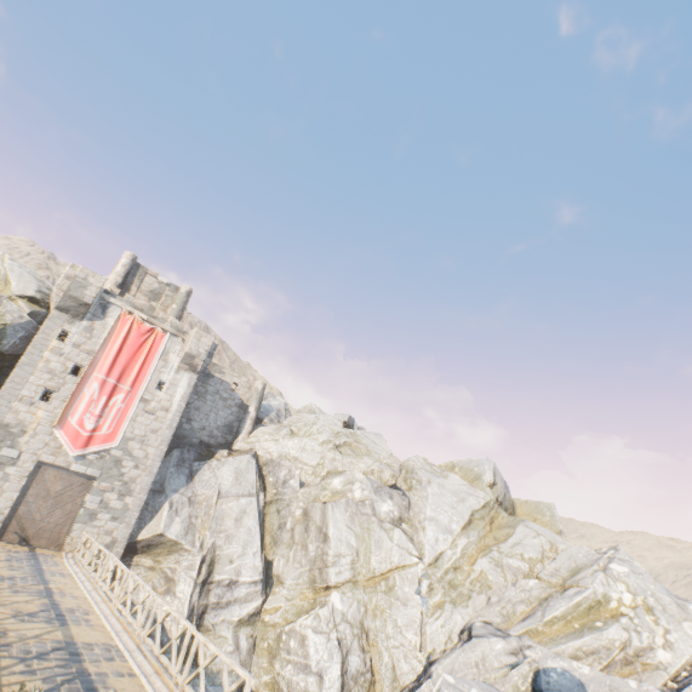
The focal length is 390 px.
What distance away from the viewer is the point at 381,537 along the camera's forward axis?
2387cm

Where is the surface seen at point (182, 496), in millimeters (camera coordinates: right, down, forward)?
(-10850, 10033, 24796)

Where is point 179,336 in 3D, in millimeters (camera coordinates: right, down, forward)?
(-11295, -553, 25912)

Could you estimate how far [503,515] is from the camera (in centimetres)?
2652

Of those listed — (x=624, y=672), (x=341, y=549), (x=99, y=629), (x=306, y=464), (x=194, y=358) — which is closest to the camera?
(x=99, y=629)

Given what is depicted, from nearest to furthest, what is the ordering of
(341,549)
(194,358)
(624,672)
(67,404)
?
(624,672)
(67,404)
(341,549)
(194,358)

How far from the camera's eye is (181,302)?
31434 millimetres

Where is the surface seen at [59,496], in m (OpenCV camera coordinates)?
(-15.46, 8.18, 19.97)

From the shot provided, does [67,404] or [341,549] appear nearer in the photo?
[67,404]

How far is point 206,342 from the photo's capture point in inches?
1053

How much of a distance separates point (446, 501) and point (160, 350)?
70.7 ft

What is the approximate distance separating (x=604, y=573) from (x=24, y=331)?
33389mm

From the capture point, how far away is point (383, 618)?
67.0 ft

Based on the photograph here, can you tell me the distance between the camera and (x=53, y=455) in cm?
2003

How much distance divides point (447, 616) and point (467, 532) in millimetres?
5571

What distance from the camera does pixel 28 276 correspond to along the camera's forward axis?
2422 cm

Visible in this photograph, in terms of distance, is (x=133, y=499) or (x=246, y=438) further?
(x=246, y=438)

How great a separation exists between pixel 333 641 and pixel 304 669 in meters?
1.88

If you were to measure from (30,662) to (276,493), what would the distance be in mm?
20224

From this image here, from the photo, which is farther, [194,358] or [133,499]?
[194,358]

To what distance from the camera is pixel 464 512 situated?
2554 centimetres

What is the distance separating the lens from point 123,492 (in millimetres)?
21825

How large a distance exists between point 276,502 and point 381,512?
24.8 ft
